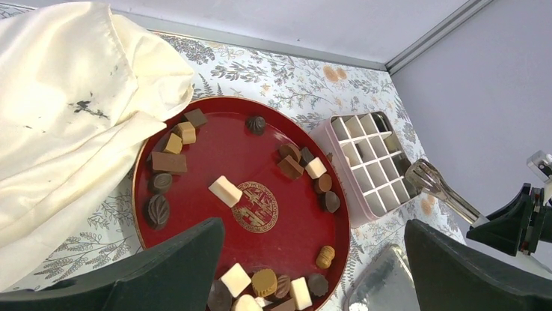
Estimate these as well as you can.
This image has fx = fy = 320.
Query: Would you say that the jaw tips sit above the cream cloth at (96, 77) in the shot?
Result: no
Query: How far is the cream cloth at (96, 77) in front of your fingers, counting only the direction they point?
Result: approx. 18.7 centimeters
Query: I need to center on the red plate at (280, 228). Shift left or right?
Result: left
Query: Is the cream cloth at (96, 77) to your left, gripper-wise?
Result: yes
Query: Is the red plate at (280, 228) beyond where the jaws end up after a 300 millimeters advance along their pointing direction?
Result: no
